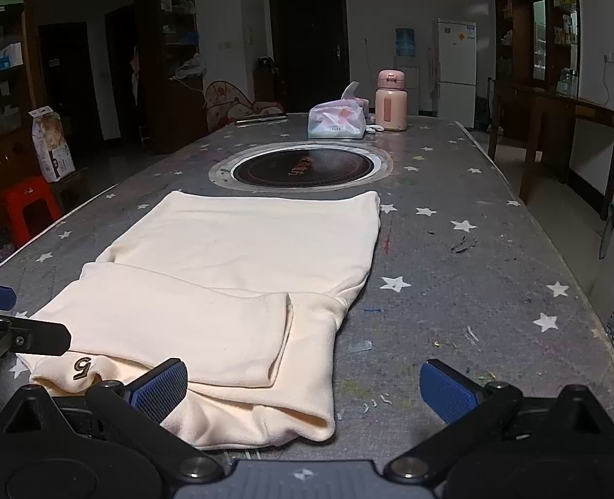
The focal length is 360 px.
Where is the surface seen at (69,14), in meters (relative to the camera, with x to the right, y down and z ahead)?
(-3.160, -3.258, 3.269)

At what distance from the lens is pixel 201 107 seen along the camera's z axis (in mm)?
3964

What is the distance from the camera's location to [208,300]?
9.85 inches

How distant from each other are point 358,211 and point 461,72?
4.361 meters

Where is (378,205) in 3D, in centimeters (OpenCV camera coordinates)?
(7.9, -5.0, 39.5)

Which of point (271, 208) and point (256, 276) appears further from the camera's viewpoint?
point (271, 208)

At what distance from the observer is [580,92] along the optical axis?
6.214ft

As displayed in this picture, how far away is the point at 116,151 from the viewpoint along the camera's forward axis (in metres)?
4.221

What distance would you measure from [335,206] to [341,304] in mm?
185

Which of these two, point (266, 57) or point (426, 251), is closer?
point (426, 251)

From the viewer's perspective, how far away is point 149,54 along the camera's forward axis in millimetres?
3194

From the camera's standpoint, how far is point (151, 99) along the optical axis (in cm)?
346.1

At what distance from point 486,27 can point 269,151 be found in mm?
4675

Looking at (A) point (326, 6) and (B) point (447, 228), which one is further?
(A) point (326, 6)

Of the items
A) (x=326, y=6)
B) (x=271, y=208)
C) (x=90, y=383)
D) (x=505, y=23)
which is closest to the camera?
(x=90, y=383)

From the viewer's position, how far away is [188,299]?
0.251 metres

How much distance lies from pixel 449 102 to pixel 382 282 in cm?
443.6

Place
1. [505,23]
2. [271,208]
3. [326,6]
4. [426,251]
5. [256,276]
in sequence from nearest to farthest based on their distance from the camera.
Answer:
[256,276], [426,251], [271,208], [505,23], [326,6]

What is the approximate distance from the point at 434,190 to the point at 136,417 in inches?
18.67

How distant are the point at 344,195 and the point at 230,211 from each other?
149mm

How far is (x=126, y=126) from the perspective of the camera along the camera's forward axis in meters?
4.193

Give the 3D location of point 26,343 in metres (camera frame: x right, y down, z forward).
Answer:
(-0.149, 0.047, 0.144)

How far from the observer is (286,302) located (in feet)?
0.769
